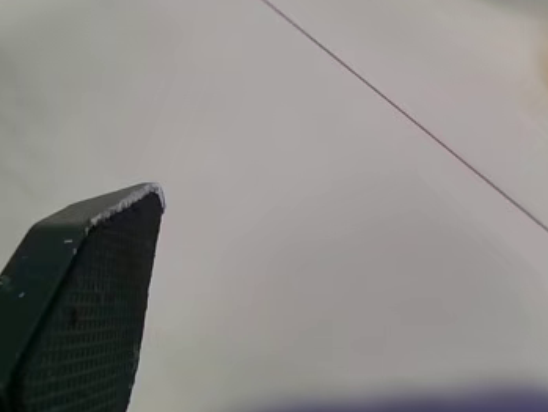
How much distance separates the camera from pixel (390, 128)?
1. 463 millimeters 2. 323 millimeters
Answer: 2. 323 millimeters
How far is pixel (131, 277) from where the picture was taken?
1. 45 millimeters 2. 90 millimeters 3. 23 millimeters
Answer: 2. 90 millimeters
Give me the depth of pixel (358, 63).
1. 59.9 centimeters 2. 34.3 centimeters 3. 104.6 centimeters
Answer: 2. 34.3 centimeters
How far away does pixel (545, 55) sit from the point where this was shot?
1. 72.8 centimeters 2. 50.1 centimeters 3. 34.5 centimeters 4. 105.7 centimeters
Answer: 3. 34.5 centimeters
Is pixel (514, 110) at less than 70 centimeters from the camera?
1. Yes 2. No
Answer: 1. Yes
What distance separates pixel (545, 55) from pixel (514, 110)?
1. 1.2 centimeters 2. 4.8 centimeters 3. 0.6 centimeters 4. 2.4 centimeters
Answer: 2. 4.8 centimeters
